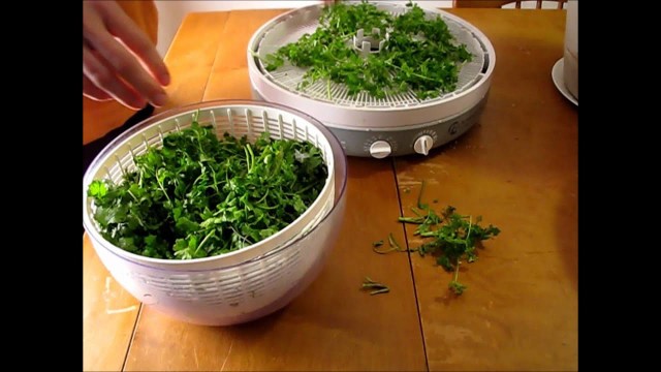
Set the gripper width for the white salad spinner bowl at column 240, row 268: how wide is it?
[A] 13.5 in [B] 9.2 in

[B]

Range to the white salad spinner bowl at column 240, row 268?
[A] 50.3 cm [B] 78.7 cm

[B]

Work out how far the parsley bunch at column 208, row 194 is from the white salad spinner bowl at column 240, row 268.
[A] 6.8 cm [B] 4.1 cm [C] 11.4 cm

[C]

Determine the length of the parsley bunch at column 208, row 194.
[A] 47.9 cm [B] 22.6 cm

[B]

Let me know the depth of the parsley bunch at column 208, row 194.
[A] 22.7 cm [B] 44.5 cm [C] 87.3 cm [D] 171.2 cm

[C]

